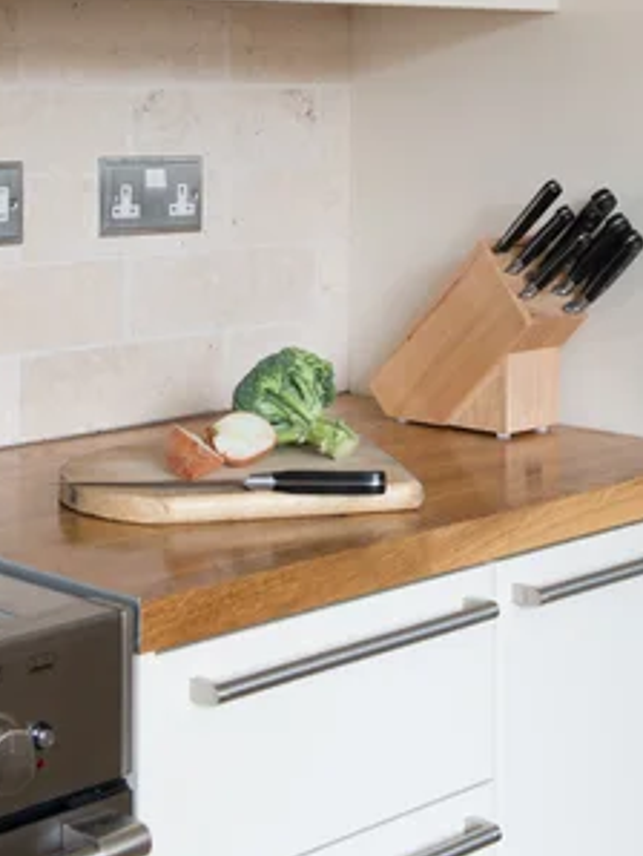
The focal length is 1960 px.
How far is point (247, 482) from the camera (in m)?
1.81
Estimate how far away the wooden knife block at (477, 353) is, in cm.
223.0
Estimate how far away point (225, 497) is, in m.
1.80
